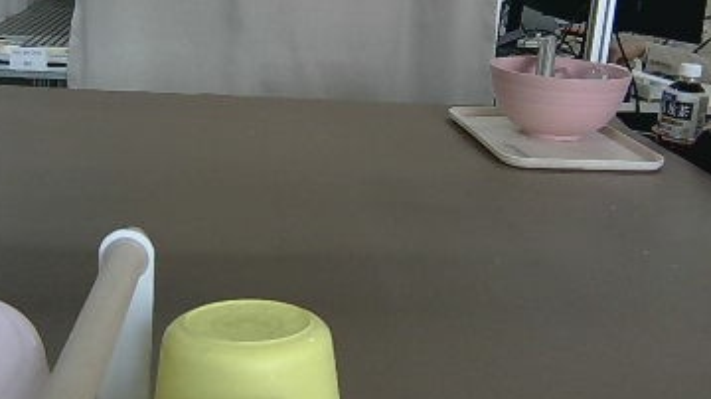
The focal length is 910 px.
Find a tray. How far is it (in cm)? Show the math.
Location: (607, 149)
Edge pixels: (467, 130), (662, 163)
Size in pixels = √((662 − 467)² + (163 − 130)²) = 198 px
Actual size ≈ 25.4 cm
Depth = focal length × actual size ÷ size in pixels = 910 × 25.4 ÷ 198 = 116.7 cm
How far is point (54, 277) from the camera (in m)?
0.733
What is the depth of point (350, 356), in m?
0.632
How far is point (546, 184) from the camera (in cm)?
107.9
